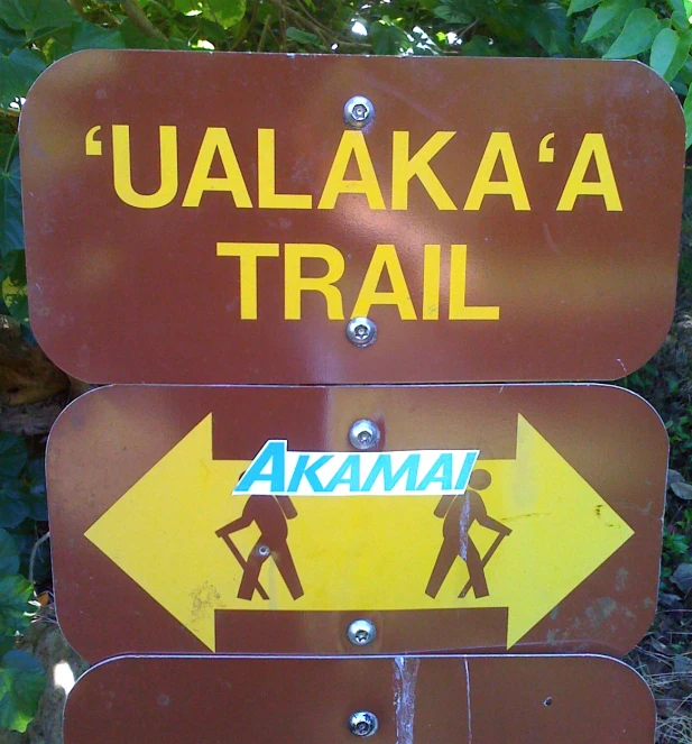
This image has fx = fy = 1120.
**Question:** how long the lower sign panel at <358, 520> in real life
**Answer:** 0.297m

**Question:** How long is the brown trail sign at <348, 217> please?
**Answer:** 0.306m

